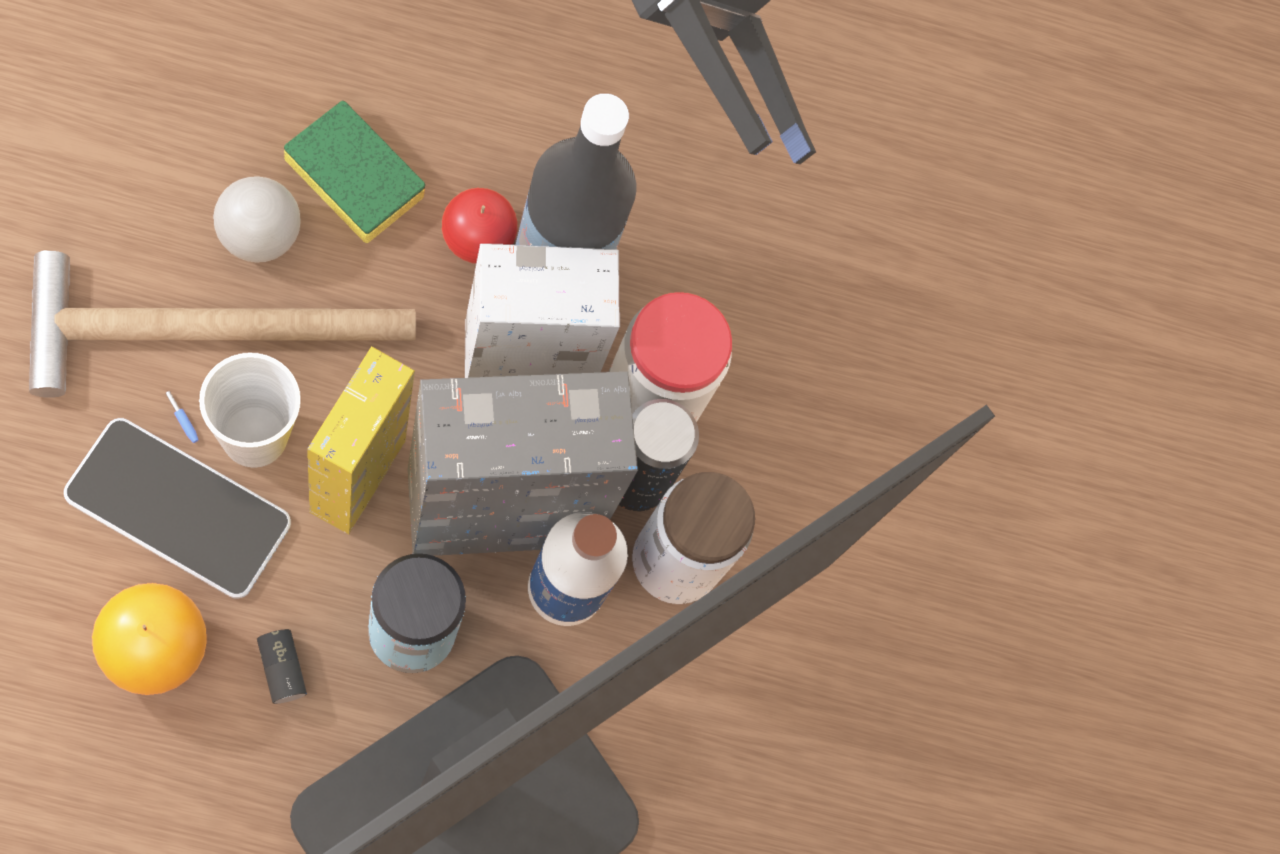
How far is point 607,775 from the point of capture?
4.764ft

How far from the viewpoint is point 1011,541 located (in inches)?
61.69

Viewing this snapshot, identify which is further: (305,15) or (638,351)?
(305,15)

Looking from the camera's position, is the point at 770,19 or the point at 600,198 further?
the point at 770,19

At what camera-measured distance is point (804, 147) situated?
1.281 metres

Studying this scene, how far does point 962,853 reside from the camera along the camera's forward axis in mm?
1486

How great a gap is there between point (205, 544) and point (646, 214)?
449 millimetres

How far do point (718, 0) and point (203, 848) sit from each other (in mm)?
705

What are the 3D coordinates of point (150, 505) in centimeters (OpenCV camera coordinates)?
(-37.0, 5.9, 146.0)

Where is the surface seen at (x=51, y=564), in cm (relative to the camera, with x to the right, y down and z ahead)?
(-44.0, 10.3, 144.4)

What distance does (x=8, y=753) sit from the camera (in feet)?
4.594

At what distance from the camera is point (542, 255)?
1.402 metres

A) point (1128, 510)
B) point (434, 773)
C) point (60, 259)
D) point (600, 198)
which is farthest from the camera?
point (1128, 510)

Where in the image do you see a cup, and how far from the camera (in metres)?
(250, 407), 1.498 metres

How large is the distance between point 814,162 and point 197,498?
1.917 feet

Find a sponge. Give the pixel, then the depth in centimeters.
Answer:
(354, 171), 154.6 centimeters

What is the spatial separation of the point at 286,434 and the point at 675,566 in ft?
0.988

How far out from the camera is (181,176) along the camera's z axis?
5.082 ft

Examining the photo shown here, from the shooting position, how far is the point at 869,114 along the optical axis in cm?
166.1
